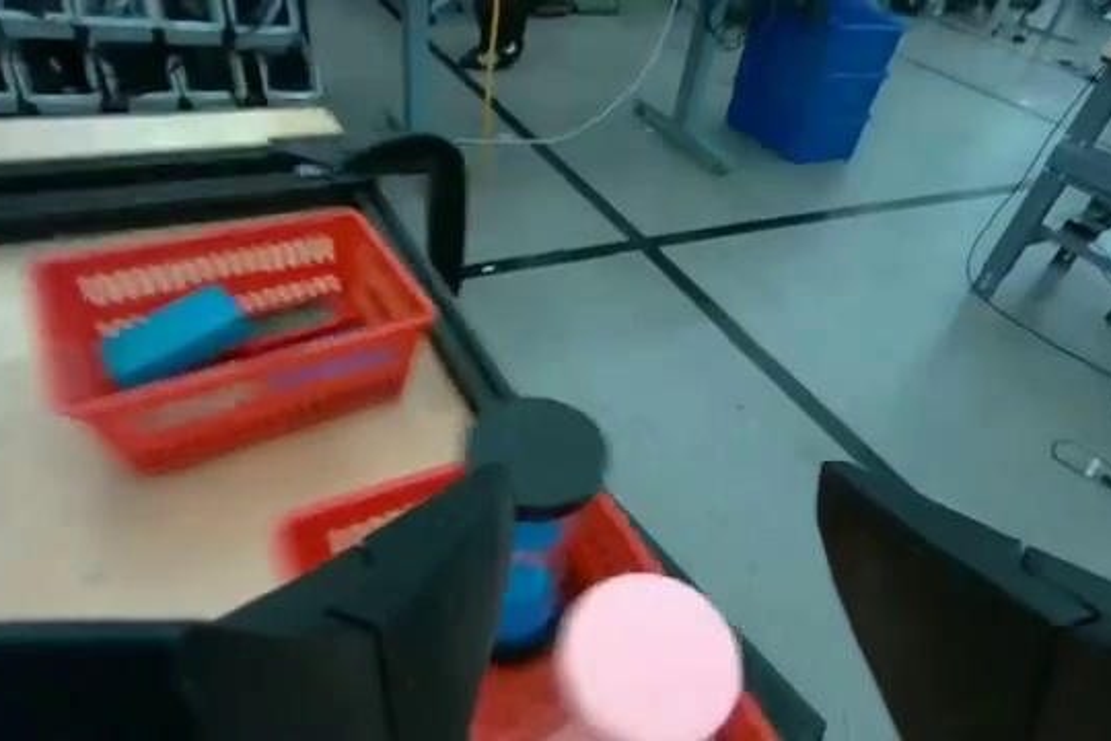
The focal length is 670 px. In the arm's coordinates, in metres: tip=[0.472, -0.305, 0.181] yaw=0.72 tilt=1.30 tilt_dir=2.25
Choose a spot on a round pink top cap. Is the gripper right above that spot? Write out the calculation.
Round pink top cap: pixel (649, 659)
Spot straight below the gripper: (605, 692)
Gap right in the image ≈ 0.010 m
Gap up in the image ≈ 0.008 m
Image right, in the arm's axes = (cos(yaw), sin(yaw)) = (cos(0.72), sin(0.72)) = (0.752, 0.659)
Image up, in the arm's axes = (-sin(yaw), cos(yaw)) = (-0.659, 0.752)
Move = gap right × image right + gap up × image up = 0.010 × (0.752, 0.659) + 0.008 × (-0.659, 0.752) = (0.002, 0.013) m
New position = tip + move = (0.472, -0.305) + (0.002, 0.013) = (0.474, -0.292) m
Distance to move = √(0.002² + 0.013²) = 0.013 m
Lined up (within 0.02 m)? 0.013 < 0.02, so yes
